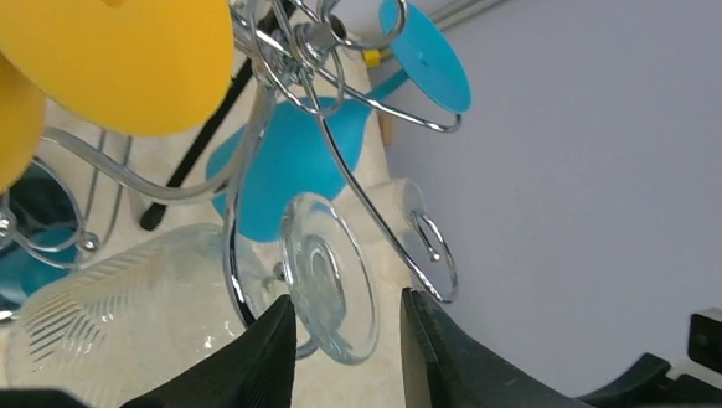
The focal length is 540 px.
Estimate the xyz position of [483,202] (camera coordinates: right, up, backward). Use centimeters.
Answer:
(20.5, 0.1, -90.7)

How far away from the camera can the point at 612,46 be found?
807 mm

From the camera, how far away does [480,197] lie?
910mm

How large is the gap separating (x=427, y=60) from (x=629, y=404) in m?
0.287

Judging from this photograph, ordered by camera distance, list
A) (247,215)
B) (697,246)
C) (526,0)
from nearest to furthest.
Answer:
(247,215)
(697,246)
(526,0)

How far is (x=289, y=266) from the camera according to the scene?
14.9 centimetres

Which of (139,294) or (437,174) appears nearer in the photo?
(139,294)

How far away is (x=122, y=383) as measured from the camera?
171mm

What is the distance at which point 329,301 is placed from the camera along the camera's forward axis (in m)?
0.160

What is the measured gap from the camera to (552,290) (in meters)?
0.835

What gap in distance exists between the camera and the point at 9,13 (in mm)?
107

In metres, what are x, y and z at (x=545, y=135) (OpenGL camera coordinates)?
(0.291, 0.107, -0.856)

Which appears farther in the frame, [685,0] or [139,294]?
[685,0]

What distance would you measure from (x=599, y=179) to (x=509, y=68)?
0.234 m

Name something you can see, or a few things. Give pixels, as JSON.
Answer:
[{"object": "orange glass", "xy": [87, 21]}, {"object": "clear wine glass", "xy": [137, 308]}]

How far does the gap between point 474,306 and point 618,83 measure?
41.1 cm

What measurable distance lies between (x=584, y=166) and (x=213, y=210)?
0.558 m

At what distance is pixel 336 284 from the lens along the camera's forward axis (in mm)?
165
